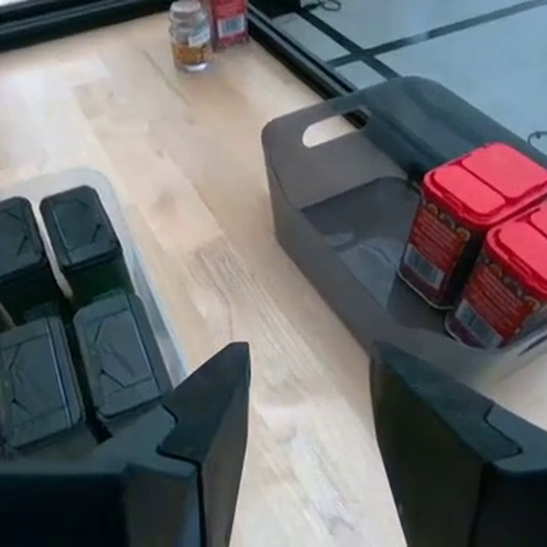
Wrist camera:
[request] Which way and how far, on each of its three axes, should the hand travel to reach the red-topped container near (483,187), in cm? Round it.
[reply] Right: 11 centimeters, up: 1 centimeter, forward: 17 centimeters
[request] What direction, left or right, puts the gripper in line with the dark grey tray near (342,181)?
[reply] Right
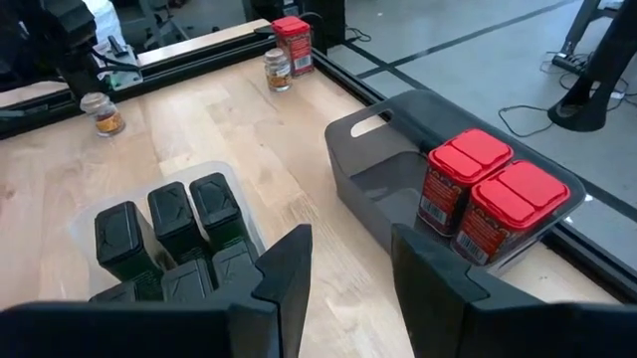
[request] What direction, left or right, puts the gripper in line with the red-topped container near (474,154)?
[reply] Right
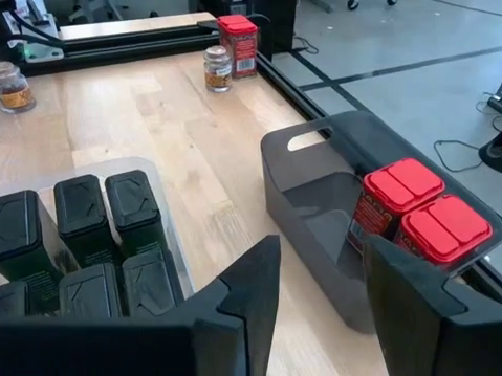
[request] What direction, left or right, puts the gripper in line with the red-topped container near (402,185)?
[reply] Right
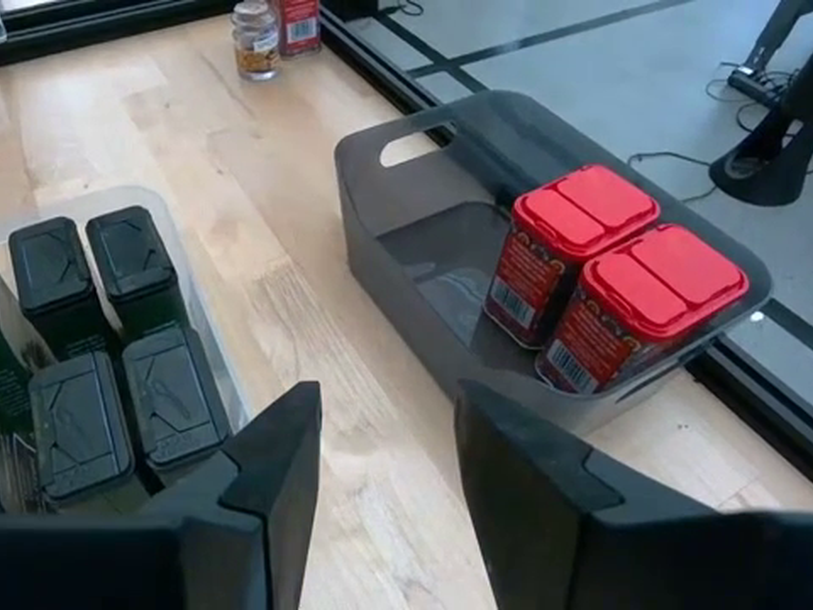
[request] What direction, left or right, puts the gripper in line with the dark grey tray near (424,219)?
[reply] Right
